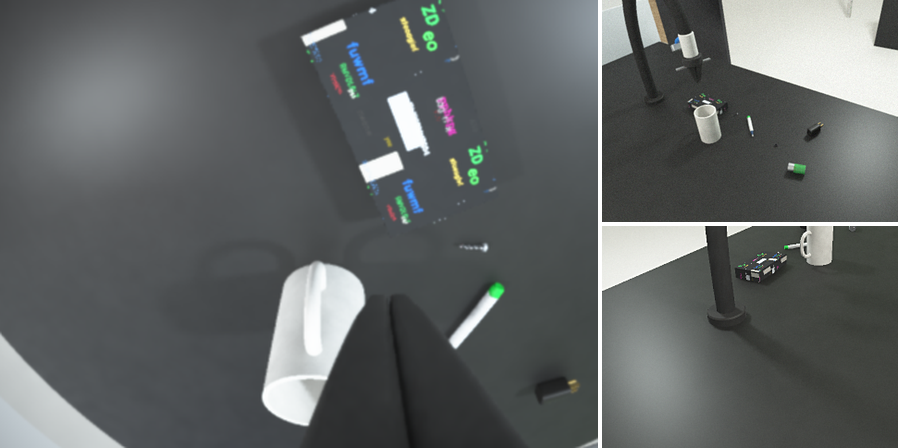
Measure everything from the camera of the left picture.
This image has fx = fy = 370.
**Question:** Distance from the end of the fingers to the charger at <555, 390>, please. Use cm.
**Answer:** approx 43.9 centimeters

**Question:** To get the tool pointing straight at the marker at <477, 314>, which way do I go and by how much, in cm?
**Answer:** The offset is 10.8 centimeters right and 15.7 centimeters down.

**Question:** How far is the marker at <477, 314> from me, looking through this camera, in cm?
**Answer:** Maybe 32.3 centimeters.

